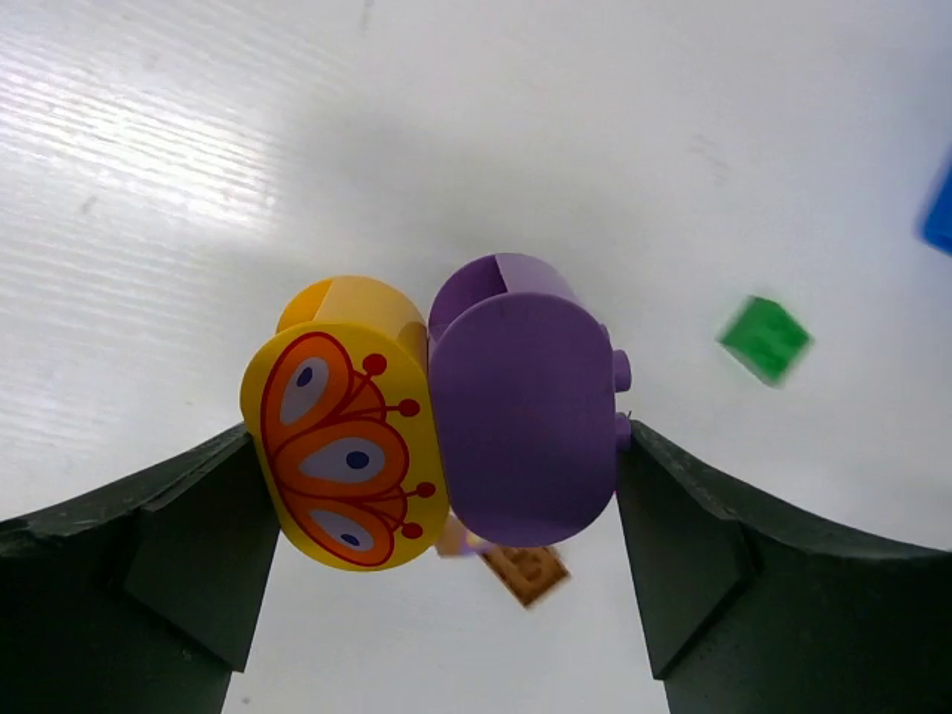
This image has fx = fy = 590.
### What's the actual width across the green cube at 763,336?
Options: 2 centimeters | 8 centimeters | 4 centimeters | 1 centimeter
4 centimeters

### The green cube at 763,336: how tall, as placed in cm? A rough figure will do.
2 centimeters

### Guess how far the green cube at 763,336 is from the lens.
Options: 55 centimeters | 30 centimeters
30 centimeters

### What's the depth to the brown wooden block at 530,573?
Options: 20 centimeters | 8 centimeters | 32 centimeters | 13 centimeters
32 centimeters

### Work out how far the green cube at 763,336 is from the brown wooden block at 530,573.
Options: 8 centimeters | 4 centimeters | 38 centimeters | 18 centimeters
18 centimeters

